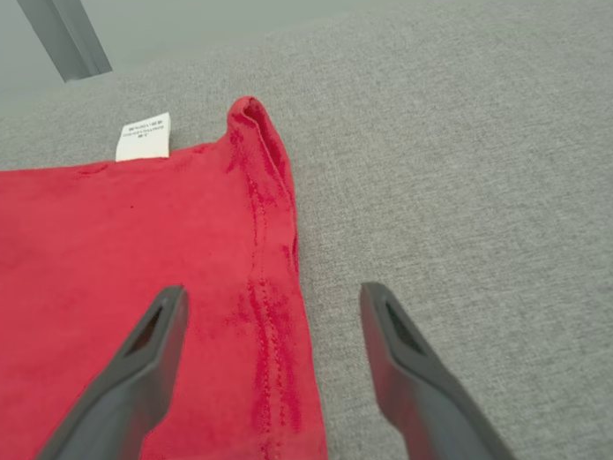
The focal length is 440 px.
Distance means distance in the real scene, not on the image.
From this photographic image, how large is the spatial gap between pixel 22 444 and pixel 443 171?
0.189 meters

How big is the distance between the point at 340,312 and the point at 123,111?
19.2 centimetres

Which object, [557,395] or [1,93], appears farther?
[1,93]

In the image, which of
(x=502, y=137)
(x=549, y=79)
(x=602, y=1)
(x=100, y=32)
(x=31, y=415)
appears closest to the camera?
(x=31, y=415)

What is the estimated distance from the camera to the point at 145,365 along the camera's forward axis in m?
0.076

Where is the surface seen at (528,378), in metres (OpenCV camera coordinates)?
(0.066, 0.045, 0.134)

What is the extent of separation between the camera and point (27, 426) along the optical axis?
0.128 meters

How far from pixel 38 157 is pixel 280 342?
7.49 inches

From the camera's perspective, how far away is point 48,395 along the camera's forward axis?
135mm

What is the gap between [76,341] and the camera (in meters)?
0.147

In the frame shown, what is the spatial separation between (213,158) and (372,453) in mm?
143

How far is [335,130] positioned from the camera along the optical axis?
0.221 metres

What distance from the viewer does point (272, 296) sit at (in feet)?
0.487

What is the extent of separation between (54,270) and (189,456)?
10.0cm

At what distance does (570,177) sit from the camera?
0.615ft

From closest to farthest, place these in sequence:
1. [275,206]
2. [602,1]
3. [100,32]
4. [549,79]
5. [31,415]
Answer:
[31,415], [275,206], [549,79], [602,1], [100,32]

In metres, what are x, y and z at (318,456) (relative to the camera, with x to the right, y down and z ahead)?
(0.004, 0.063, 0.118)

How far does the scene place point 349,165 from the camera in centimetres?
20.2

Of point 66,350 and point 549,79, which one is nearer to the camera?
point 66,350

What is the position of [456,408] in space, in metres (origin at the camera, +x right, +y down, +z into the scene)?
(0.025, 0.030, 0.074)

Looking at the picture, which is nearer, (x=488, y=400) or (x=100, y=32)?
(x=488, y=400)

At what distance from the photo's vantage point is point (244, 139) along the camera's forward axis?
19.7 cm

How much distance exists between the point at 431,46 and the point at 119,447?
27.1 cm
